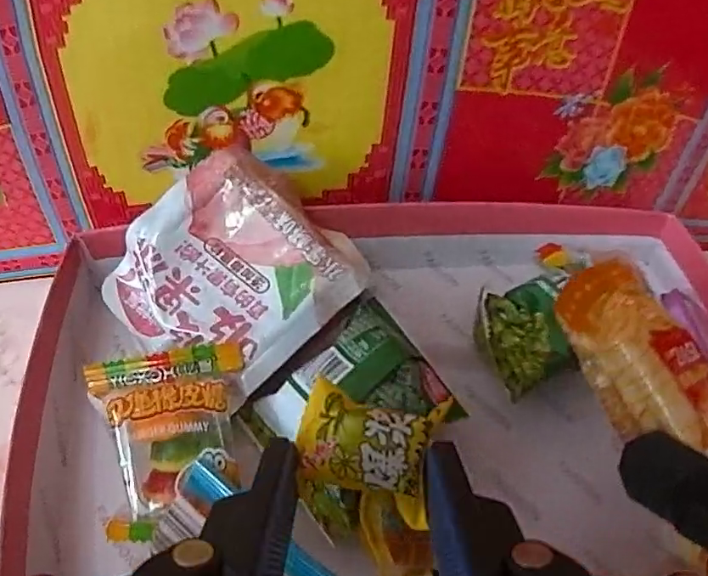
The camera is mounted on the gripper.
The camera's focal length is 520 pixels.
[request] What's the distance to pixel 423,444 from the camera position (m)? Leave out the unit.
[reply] 0.117
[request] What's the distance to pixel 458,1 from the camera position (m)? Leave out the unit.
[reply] 0.155
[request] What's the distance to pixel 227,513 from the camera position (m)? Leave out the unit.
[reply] 0.089
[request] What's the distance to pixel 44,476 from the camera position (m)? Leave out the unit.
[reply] 0.138
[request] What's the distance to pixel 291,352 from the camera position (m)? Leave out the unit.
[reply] 0.159
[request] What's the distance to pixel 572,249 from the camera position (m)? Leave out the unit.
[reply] 0.226
